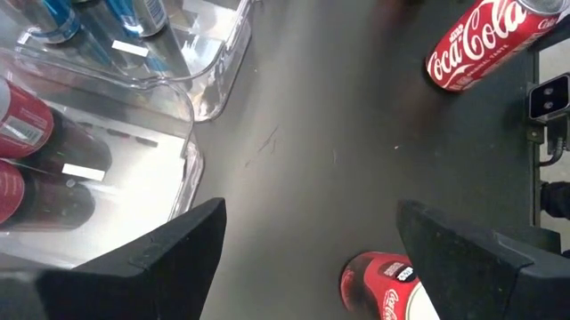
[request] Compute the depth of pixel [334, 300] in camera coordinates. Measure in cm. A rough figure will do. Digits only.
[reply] 27
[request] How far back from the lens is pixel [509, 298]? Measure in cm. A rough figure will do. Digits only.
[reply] 6
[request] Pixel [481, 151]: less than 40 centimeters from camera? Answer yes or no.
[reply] Yes
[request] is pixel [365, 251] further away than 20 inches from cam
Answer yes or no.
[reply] No
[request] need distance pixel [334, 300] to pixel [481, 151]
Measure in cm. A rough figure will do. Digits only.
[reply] 23
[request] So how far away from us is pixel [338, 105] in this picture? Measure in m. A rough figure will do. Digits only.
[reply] 0.32
